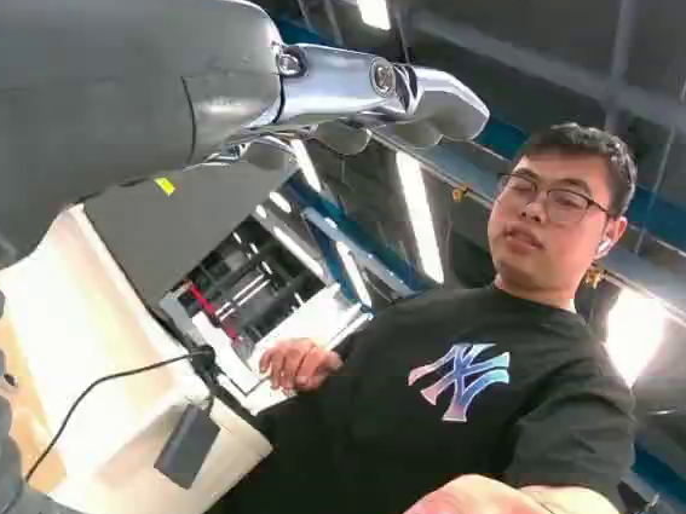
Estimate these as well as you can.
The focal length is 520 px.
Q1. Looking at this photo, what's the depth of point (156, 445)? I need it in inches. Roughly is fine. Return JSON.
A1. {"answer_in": 23}

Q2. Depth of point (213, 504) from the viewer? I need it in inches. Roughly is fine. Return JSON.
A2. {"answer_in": 29}

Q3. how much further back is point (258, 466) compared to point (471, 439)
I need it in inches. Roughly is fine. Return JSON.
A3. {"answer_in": 6}

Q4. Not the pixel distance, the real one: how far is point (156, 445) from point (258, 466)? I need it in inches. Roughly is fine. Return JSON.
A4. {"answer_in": 7}

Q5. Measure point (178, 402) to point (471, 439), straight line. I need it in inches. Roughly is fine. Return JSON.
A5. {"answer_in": 13}

